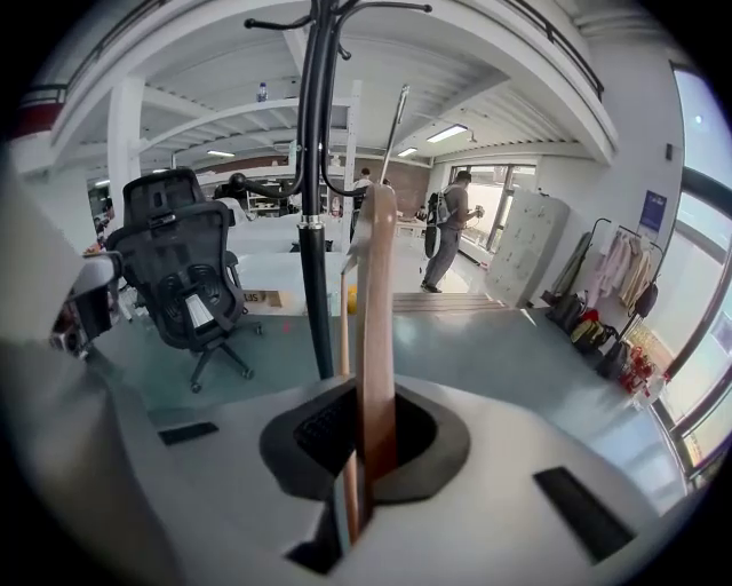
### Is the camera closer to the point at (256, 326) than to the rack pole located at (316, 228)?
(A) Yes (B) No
B

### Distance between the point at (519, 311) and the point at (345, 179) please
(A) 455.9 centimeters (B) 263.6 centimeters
B

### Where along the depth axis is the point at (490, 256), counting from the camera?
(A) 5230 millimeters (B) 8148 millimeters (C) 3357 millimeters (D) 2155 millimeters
C

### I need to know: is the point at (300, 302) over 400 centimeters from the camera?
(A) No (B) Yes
A

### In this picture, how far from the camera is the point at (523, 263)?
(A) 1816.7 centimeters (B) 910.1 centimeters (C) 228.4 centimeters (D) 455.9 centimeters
C

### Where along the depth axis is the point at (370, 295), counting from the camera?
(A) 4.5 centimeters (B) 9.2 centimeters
B

